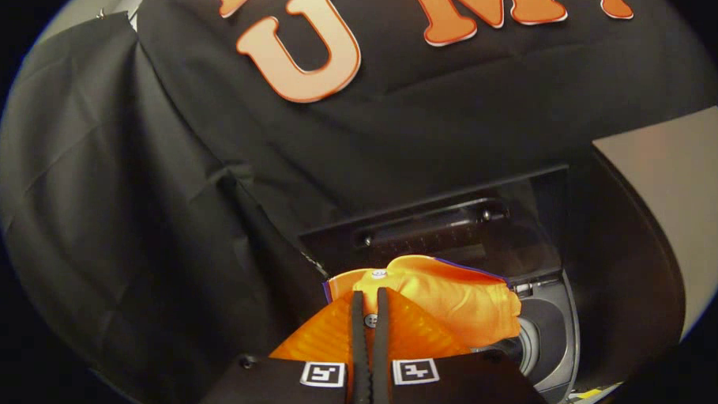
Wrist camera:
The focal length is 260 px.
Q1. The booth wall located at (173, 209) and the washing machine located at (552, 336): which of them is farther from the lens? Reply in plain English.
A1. Of the booth wall located at (173, 209) and the washing machine located at (552, 336), the camera is farther from the booth wall.

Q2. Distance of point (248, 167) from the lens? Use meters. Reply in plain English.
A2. Point (248, 167) appears at a camera distance of 0.789 meters.

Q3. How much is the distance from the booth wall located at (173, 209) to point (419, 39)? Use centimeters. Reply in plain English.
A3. The distance from the booth wall located at (173, 209) to point (419, 39) is 83.1 centimeters.

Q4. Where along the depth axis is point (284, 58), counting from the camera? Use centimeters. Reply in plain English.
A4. The z-distance from the camera to point (284, 58) is 56.2 centimeters.

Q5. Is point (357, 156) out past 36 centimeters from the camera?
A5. yes

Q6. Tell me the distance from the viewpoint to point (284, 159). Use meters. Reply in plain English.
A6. From where the picture was taken, point (284, 159) is about 0.815 meters away.

